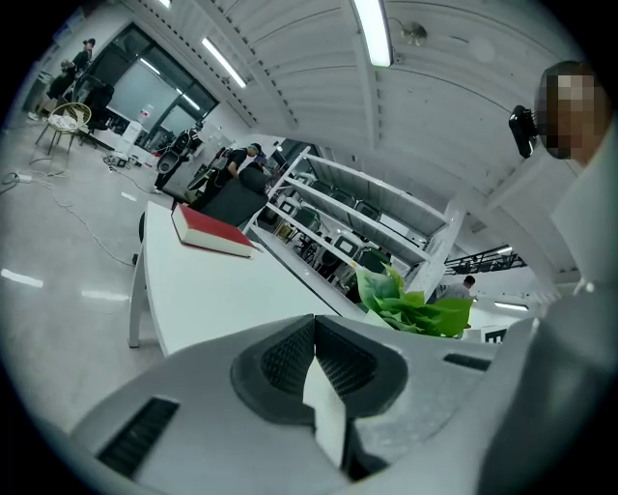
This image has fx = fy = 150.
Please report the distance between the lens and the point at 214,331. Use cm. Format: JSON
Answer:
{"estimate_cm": 17.8}
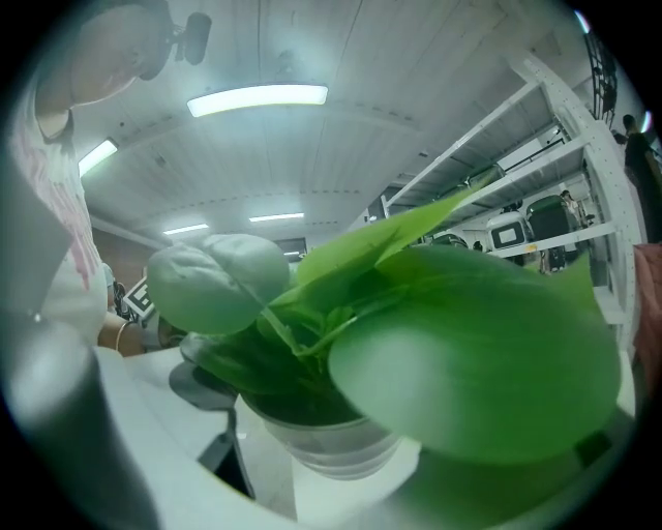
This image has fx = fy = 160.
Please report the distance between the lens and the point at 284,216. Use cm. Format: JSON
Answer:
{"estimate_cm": 311.2}
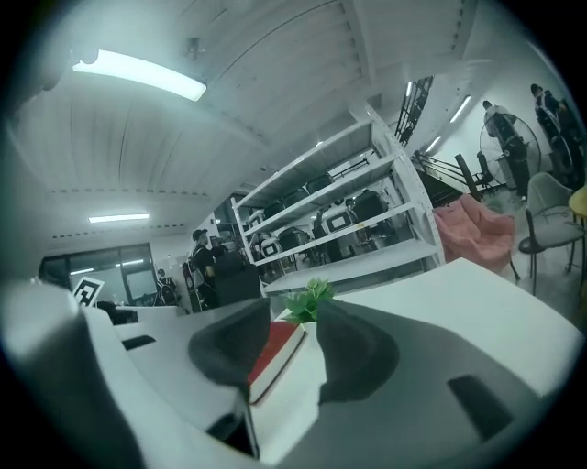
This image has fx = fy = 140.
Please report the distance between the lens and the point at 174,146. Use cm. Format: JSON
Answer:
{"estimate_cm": 135.0}
